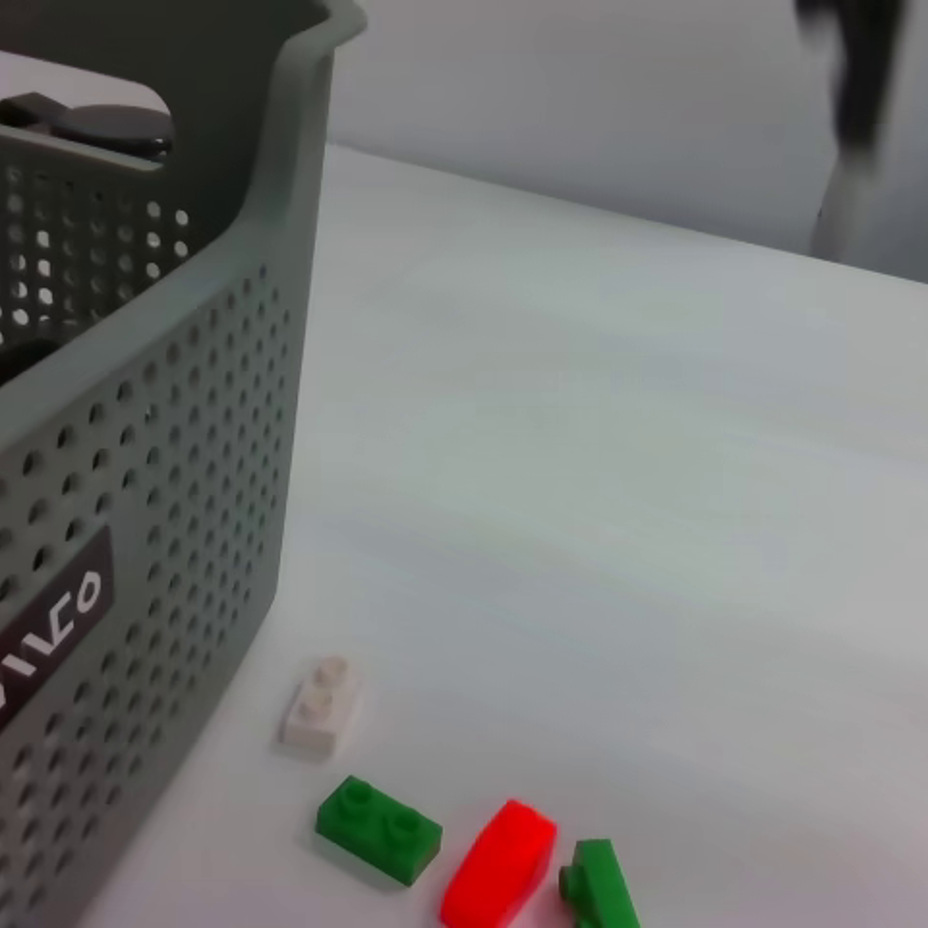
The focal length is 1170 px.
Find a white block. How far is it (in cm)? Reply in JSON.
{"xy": [318, 702], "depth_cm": 35.0}
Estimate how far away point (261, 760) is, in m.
0.342
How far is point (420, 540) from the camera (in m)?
0.445
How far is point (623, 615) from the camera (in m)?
0.422
